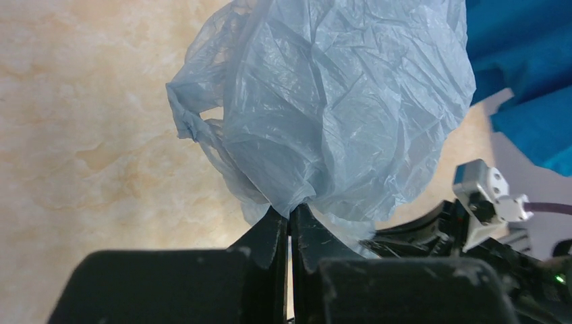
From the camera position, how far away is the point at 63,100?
31.6cm

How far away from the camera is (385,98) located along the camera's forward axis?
11.1 cm

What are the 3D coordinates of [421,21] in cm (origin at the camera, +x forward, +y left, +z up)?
(11.2, -5.1, 5.4)

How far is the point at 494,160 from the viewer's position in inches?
27.01

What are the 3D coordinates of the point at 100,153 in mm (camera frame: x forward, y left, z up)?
(325, 214, 10)

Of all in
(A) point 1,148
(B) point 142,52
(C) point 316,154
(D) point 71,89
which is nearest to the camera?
(C) point 316,154

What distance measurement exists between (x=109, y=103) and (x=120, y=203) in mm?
116

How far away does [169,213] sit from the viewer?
350mm

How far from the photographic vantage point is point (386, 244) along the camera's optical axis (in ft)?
1.142

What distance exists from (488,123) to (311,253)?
773mm

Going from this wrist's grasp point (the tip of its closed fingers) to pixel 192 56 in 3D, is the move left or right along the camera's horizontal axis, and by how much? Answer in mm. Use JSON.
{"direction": "left", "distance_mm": 40}

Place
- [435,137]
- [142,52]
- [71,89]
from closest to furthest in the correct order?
1. [435,137]
2. [71,89]
3. [142,52]

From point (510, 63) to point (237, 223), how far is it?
36.6cm

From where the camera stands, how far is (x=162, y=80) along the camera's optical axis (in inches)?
14.40

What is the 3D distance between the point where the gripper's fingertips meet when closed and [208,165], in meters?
0.253

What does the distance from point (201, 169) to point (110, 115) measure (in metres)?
0.120

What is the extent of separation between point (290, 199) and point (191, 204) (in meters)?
0.285

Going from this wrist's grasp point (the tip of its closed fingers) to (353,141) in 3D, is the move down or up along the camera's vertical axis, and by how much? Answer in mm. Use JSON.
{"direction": "up", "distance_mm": 27}

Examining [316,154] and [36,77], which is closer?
[316,154]

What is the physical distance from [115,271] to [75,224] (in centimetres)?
34.7

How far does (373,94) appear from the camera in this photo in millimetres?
109

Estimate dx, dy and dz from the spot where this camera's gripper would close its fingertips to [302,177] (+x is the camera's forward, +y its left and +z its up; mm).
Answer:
(-43, -4, 14)

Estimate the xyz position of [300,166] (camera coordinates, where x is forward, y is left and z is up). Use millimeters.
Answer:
(105, -3, -2)

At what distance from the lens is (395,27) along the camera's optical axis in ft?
0.355

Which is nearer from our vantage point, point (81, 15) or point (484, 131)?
point (81, 15)

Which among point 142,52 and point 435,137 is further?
point 142,52

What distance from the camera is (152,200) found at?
0.343 m
